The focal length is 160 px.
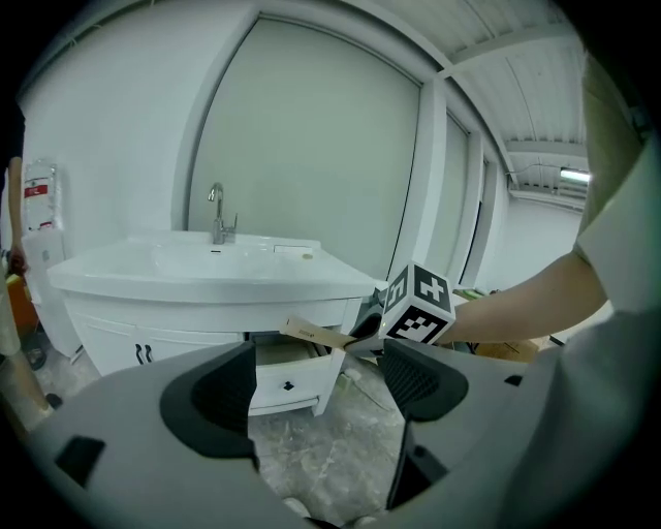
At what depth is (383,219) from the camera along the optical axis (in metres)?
1.15

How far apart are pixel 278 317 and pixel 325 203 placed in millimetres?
781

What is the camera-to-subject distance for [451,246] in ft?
5.21

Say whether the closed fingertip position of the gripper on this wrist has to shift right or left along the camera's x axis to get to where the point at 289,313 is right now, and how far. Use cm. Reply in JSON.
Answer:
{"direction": "left", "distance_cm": 10.3}

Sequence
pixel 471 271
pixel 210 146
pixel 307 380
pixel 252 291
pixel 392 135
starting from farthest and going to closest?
pixel 471 271
pixel 392 135
pixel 210 146
pixel 307 380
pixel 252 291

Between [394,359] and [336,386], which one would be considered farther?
[336,386]

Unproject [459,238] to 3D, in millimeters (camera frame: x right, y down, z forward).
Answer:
(1566, -320, 1545)

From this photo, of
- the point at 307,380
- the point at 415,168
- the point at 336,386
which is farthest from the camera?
the point at 415,168

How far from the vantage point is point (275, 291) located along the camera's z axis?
0.32 meters

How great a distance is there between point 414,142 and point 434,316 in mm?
1557

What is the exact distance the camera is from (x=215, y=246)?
1.871 feet

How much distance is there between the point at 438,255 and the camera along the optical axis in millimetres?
1520

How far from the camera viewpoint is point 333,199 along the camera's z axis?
94.5 cm

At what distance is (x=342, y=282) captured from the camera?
1.293 ft

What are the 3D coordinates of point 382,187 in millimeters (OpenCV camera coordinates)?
(399, -573, 1054)

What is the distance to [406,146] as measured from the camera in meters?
1.02

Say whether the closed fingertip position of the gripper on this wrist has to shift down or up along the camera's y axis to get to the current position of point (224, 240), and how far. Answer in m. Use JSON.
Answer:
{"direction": "up", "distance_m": 0.163}

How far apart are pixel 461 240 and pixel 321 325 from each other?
2002mm

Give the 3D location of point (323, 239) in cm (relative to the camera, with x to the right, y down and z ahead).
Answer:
(-3.3, -16.6, 100.5)

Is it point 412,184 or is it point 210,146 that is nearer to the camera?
point 210,146

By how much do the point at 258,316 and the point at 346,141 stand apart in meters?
1.09

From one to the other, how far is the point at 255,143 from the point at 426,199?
47.66 inches

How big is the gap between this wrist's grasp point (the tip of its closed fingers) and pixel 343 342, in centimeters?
17.6

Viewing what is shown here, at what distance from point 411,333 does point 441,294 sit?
0.178 feet

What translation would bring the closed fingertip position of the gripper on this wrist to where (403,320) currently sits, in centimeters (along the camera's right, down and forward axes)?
(6.9, 0.5, 3.7)

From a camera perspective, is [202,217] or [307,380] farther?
[202,217]

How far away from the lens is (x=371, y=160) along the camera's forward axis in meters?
0.95
